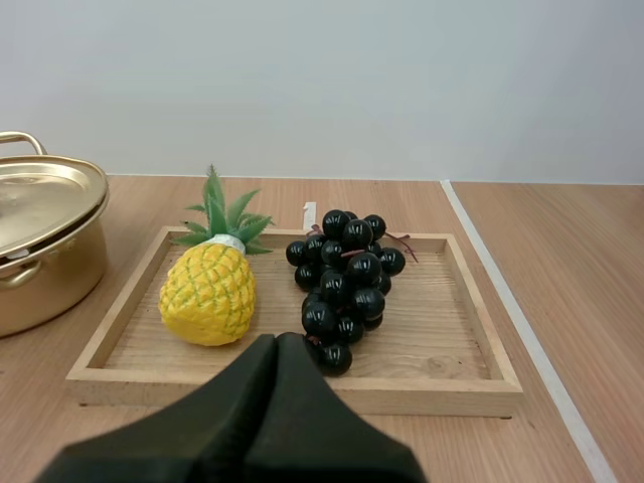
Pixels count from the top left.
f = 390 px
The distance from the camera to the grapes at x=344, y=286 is 0.240 metres.
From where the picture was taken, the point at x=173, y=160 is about 0.472 metres away.
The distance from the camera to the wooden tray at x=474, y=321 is 0.273 metres.
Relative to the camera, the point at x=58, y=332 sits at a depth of 0.278 metres.
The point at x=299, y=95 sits 0.426 metres from the camera.
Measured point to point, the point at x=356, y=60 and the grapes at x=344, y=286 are 0.274 metres apart.
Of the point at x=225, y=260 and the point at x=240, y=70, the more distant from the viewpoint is the point at x=240, y=70.
